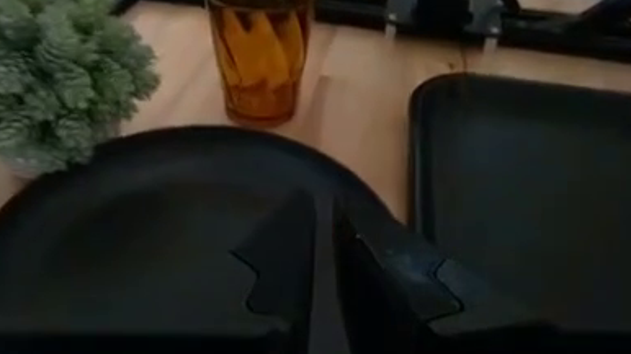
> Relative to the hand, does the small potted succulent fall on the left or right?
Left
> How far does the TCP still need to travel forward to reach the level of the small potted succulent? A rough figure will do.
209 mm
